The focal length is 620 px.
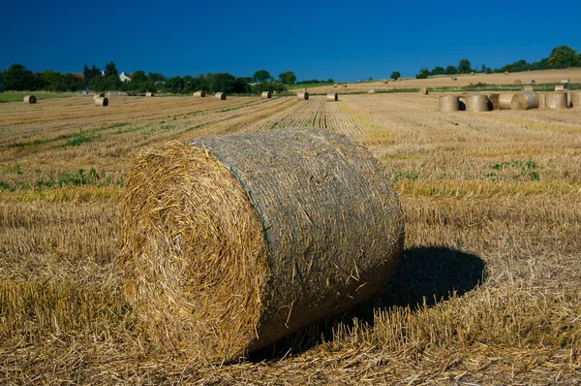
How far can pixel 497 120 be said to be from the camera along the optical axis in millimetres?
22516

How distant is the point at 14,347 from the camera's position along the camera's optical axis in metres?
4.68

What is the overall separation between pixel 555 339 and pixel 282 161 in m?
2.44

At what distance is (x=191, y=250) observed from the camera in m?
4.54

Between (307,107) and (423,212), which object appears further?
(307,107)

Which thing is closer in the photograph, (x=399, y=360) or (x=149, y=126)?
(x=399, y=360)

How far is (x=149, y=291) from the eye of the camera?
4910 mm

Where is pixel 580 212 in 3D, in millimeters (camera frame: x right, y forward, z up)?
(3675, 7883, -252)

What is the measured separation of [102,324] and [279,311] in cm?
161

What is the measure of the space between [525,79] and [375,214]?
65.3 meters

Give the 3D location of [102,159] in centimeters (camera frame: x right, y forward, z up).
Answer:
(-436, 1439, 77)

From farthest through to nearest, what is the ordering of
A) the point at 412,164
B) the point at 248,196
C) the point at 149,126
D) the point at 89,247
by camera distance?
the point at 149,126, the point at 412,164, the point at 89,247, the point at 248,196

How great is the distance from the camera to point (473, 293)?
5668 mm

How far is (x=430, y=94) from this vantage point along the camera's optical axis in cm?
5297

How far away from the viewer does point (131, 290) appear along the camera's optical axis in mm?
5117

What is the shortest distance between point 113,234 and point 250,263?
367 cm

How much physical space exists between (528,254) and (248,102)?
43122 mm

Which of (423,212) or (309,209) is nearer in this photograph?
(309,209)

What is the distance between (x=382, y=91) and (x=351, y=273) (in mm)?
61781

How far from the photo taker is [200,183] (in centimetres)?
449

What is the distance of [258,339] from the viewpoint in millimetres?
4281

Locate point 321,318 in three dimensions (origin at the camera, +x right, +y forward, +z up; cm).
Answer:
(24, 486, -98)

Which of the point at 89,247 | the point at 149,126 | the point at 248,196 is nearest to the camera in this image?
the point at 248,196
